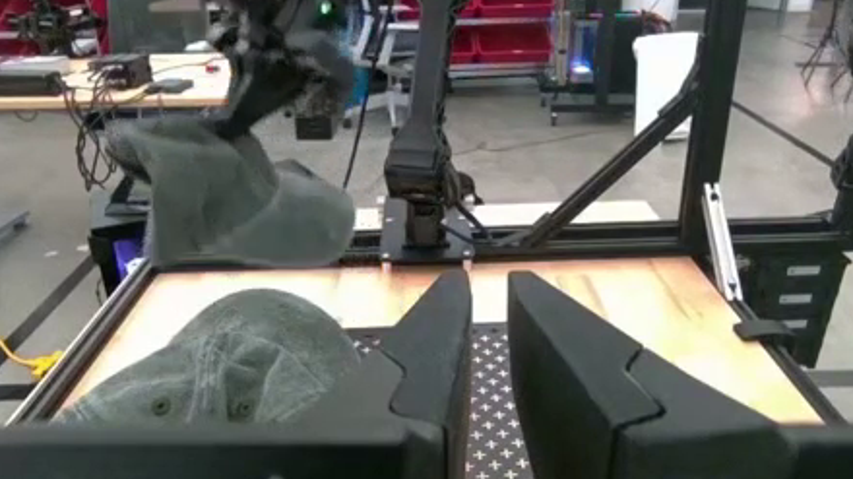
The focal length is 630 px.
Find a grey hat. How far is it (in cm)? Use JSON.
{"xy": [247, 210], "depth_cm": 54.2}
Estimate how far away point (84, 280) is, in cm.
246.5
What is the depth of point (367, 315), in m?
0.744
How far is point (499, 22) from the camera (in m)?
3.989
